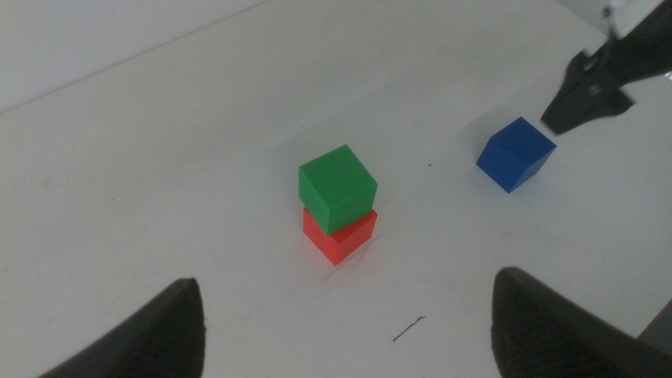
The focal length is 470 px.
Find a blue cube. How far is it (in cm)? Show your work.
Location: (519, 148)
Opposite edges: (493, 177), (536, 130)
Apparent size = √((536 − 493)² + (177 − 130)²) = 64 px
True size ≈ 6.7 cm
Depth = focal length × true size / apparent size = 470 × 6.7 / 64 = 49.2 cm
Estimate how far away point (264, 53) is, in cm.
65.1
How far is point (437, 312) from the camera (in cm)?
45.0
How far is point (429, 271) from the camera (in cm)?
47.4
